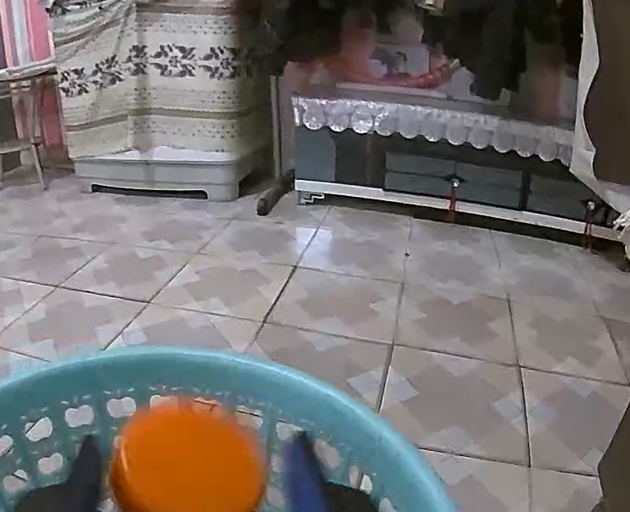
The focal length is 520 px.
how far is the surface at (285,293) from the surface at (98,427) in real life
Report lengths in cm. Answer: Looks like 108cm.
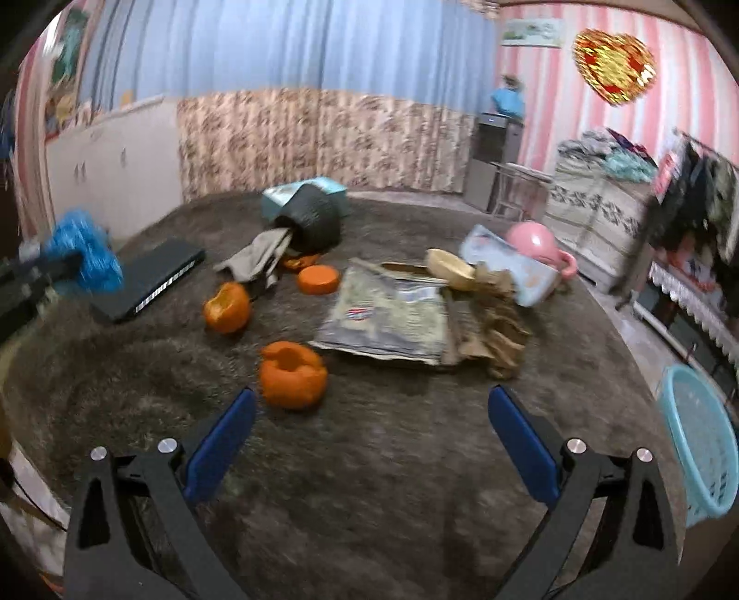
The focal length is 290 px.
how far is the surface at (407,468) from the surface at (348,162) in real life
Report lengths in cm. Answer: Looks like 258cm.
